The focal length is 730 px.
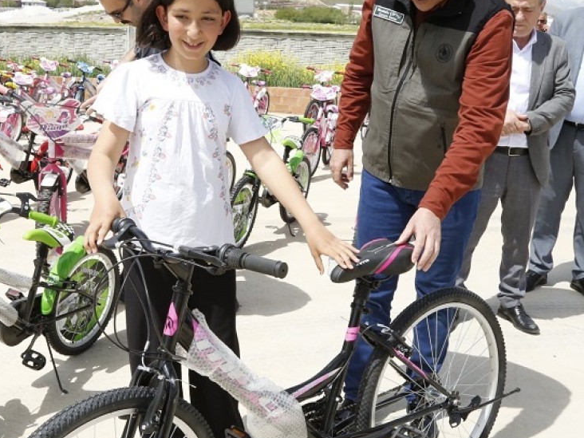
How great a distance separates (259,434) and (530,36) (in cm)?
277

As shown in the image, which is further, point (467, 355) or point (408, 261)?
point (467, 355)

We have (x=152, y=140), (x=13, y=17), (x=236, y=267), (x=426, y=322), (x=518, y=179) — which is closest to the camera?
(x=236, y=267)

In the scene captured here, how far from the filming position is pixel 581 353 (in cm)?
401

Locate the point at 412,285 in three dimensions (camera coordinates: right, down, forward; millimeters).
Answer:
(827, 459, 5083)

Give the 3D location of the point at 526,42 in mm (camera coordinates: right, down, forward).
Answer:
(1222, -924, 3964)

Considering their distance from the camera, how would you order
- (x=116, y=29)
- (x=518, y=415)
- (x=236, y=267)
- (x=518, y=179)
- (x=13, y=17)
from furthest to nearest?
(x=13, y=17) > (x=116, y=29) > (x=518, y=179) > (x=518, y=415) > (x=236, y=267)

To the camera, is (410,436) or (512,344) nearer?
(410,436)

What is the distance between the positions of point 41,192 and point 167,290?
7.61ft

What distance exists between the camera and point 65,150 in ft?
15.7

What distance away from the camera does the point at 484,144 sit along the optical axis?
94.5 inches

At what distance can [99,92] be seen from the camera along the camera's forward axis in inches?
88.1

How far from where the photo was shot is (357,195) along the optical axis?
7.48 m

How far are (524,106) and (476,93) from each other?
166cm

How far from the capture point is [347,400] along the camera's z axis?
8.47 feet

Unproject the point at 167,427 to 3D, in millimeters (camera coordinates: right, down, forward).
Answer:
(-327, 548, 1873)

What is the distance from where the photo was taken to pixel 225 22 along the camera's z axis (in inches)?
90.1

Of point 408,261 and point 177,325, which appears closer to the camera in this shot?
point 177,325

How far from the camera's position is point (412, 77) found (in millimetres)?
2601

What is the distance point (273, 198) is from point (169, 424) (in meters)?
3.92

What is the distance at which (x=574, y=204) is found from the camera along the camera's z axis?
7441mm

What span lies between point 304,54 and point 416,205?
18.4m

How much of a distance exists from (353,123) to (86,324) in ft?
5.65
